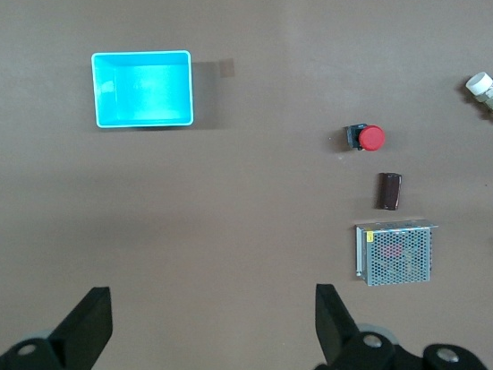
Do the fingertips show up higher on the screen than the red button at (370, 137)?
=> No.
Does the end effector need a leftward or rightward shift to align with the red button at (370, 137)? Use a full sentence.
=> To bring the tool in line with the red button at (370, 137), nudge it right.
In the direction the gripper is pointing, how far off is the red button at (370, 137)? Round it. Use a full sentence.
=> The forward offset of the red button at (370, 137) from the gripper's fingertips along the gripper's pointing direction is 36 centimetres.
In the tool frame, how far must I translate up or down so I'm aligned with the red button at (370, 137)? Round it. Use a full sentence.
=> For the arm to point straight at the red button at (370, 137), its up/down shift in the gripper's own frame is 7 centimetres up.
